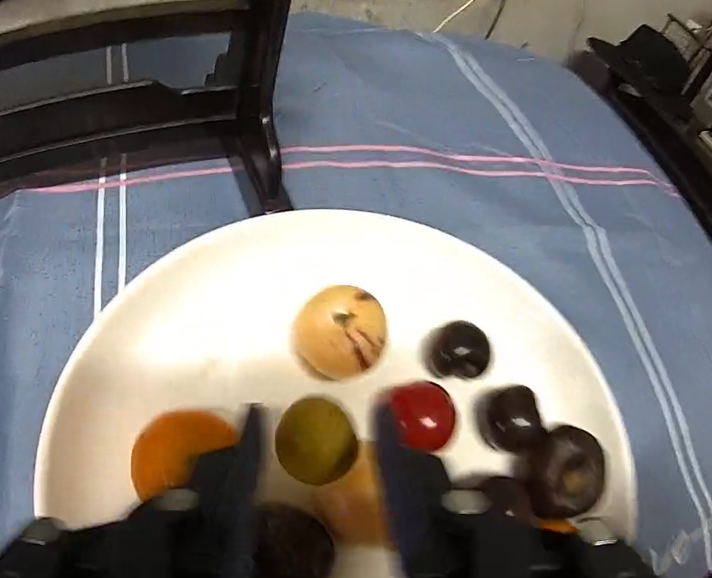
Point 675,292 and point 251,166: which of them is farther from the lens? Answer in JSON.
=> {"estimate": "point 675,292"}
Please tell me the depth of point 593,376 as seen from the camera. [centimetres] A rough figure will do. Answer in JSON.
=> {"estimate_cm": 21}
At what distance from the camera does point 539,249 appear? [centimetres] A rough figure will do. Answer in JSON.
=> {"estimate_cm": 28}
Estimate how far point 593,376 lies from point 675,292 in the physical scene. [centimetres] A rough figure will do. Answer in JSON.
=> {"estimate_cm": 16}
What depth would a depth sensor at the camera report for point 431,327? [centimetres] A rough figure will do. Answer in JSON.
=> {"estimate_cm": 22}
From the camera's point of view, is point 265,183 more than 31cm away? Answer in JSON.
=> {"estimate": false}
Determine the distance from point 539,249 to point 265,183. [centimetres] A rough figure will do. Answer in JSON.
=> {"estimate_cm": 17}
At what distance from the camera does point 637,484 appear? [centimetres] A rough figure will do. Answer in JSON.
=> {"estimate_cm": 21}
